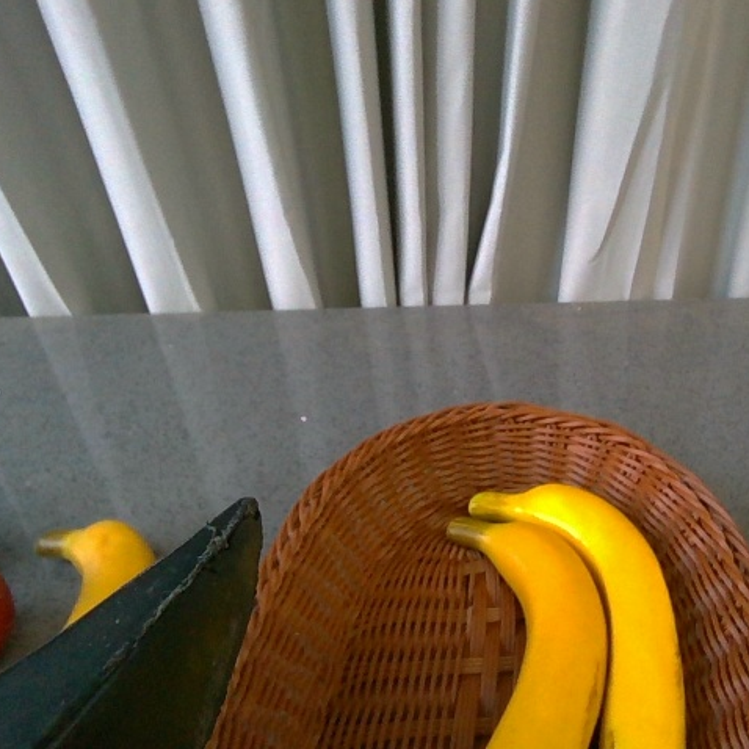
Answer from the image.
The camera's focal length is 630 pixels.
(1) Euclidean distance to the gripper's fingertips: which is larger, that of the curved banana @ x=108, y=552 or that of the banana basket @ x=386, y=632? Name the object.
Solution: curved banana
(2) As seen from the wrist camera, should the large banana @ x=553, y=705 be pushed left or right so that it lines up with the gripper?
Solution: left
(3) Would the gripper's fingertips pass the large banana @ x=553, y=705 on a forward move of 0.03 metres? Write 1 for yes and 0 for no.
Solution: 0
